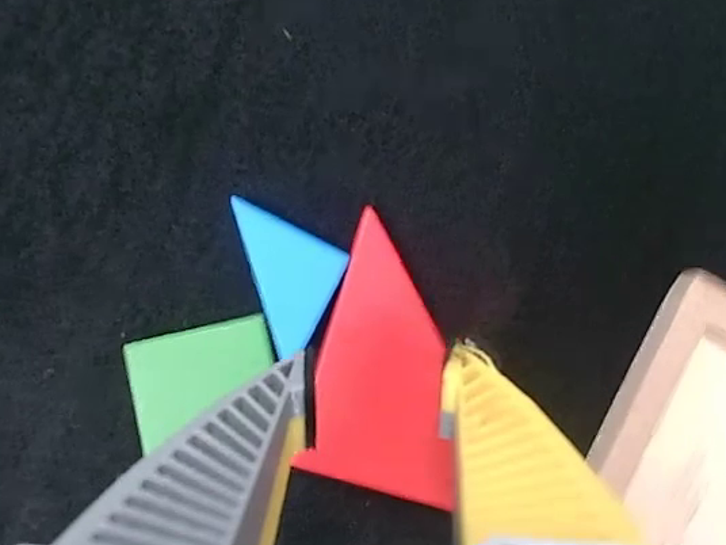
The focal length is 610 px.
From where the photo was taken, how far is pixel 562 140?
17.6 centimetres

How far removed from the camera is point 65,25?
0.523ft

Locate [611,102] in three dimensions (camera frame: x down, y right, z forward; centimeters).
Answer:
(-4.8, 7.0, 17.8)

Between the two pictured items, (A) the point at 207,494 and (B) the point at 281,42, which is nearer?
(A) the point at 207,494

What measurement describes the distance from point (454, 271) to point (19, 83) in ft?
0.408

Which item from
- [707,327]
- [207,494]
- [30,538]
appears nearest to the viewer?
[207,494]

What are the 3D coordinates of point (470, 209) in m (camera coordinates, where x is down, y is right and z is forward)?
(-0.017, 0.030, 0.172)

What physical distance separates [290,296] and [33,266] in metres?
0.066

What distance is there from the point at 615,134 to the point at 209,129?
0.113 meters

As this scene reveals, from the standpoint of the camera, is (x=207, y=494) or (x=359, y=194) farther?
(x=359, y=194)

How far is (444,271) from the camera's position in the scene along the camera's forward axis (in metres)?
0.170

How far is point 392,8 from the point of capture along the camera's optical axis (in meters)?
0.171

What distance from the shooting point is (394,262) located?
6.27 inches

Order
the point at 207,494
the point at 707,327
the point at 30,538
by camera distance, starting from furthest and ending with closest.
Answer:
the point at 707,327, the point at 30,538, the point at 207,494

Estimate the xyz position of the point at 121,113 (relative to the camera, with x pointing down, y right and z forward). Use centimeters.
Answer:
(-4.2, -6.3, 16.0)

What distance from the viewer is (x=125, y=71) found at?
0.161 meters

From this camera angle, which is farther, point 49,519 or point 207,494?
point 49,519

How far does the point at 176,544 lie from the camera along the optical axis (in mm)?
79

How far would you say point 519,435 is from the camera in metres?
0.106

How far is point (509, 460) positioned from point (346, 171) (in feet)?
0.307

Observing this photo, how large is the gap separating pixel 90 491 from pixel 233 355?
51 millimetres

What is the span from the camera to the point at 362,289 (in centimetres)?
15.8

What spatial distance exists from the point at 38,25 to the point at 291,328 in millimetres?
103
